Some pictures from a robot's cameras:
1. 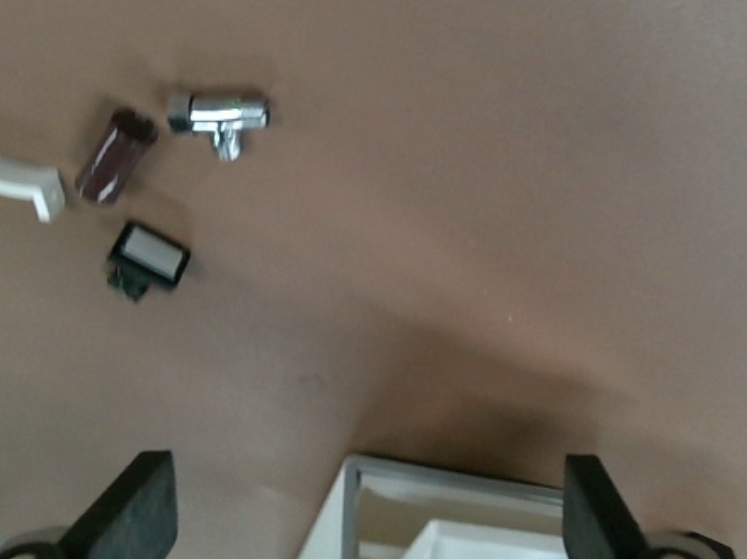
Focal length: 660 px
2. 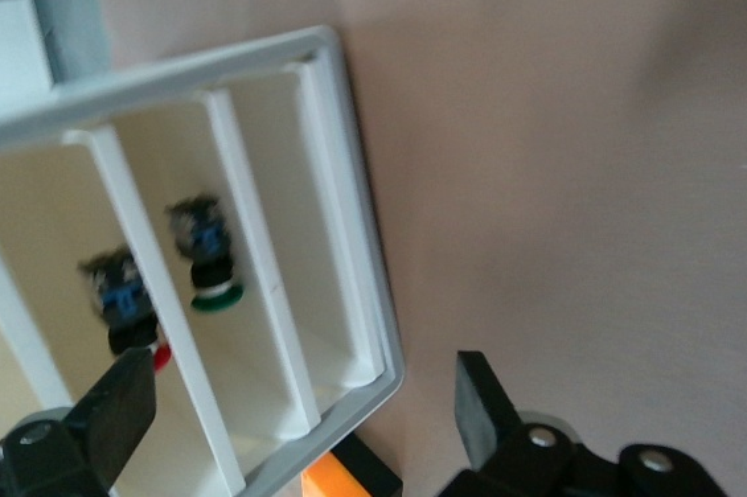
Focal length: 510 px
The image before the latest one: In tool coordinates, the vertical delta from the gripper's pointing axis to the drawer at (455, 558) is 17.8 cm down.
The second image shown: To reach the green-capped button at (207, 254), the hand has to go left.
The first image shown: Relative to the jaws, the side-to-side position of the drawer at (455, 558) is 4.0 cm to the right.
